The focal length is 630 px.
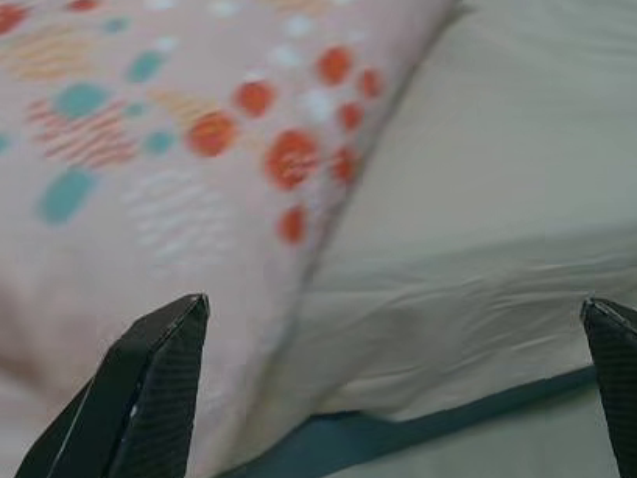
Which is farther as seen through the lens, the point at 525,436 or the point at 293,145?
the point at 525,436

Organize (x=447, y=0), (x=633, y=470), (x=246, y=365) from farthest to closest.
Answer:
(x=447, y=0) → (x=246, y=365) → (x=633, y=470)

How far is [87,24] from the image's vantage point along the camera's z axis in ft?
1.47

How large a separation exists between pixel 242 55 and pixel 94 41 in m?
0.10

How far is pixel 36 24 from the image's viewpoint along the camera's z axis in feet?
1.47

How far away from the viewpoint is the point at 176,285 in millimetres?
364

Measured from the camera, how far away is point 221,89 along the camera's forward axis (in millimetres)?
432

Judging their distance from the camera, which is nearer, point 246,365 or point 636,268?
point 246,365

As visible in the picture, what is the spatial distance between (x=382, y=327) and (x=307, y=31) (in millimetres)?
242

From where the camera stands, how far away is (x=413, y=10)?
55.5 centimetres

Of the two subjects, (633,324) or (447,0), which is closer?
(633,324)

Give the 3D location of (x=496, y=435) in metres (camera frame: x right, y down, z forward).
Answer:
(0.233, 0.257, 0.827)

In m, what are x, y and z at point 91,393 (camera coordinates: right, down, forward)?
(-0.029, 0.019, 0.082)

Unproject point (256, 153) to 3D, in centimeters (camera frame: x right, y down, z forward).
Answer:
(-4.0, -5.5, 40.8)

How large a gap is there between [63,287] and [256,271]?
0.351 feet

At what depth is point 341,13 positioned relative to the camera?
1.665ft

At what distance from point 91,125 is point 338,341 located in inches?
10.06

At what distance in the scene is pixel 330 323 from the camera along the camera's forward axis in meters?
0.51

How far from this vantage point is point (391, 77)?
1.663 feet

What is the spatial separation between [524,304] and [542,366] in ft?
0.38

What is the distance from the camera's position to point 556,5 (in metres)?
0.82

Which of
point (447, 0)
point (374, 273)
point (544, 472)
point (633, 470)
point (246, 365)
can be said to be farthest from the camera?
point (544, 472)

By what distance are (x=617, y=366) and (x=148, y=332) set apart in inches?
2.92
